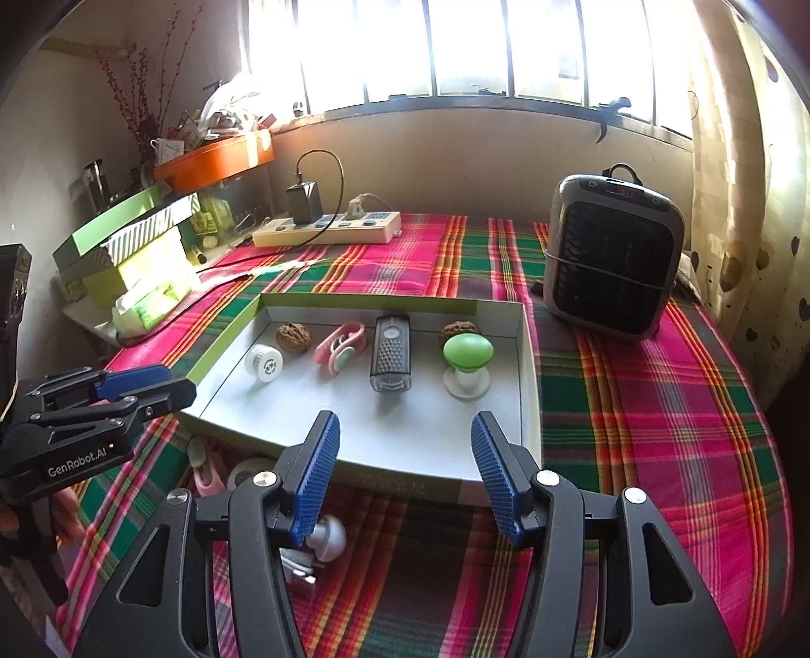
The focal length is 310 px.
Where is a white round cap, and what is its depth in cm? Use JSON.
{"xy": [264, 360], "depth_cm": 22.0}
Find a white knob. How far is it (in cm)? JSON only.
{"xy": [327, 539], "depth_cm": 12.3}
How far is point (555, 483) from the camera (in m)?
0.071
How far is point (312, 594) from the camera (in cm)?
11.4
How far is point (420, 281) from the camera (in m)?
0.332
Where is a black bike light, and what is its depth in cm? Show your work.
Position in the image: (391, 354)
Endpoints: (371, 354), (410, 354)
Apparent size = 410 − 371 = 39 px
Physical size ≈ 2.7 cm
Depth = focal length × physical size / apparent size = 310 × 2.7 / 39 = 21.5 cm
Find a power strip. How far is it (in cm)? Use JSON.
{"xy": [334, 232], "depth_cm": 43.5}
